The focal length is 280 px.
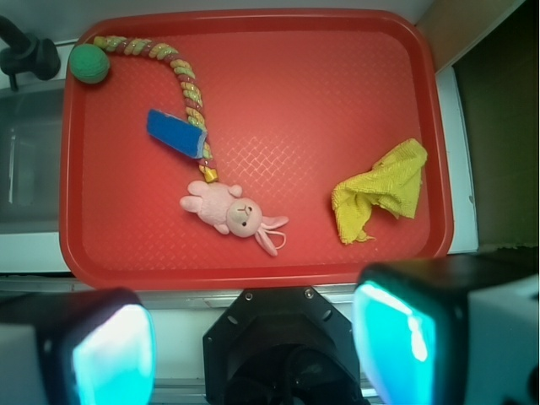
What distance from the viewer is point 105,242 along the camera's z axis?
29.0cm

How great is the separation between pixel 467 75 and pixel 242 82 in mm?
259

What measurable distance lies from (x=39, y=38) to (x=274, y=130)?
0.312m

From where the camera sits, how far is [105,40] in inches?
11.88

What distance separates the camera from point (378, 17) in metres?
0.304

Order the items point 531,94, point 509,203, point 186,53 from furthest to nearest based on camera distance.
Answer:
point 186,53, point 509,203, point 531,94

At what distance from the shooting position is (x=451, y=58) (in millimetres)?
266

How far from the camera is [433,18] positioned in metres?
0.281

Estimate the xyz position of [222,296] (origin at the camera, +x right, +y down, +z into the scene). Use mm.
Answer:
(-35, 93, 286)

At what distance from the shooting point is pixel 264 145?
0.981 feet

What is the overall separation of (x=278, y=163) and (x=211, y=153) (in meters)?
0.071

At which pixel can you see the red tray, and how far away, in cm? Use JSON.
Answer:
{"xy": [337, 102], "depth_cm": 30.6}

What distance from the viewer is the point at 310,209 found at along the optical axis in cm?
29.4

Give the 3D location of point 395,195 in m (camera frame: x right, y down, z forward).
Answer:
(0.125, -0.010, 0.248)

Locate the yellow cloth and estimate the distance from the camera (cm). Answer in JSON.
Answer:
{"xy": [381, 189], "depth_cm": 24.7}

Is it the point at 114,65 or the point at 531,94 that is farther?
the point at 114,65

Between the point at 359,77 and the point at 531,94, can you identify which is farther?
the point at 359,77

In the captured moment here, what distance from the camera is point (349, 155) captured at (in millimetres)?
300

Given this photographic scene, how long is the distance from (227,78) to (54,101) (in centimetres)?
20.6
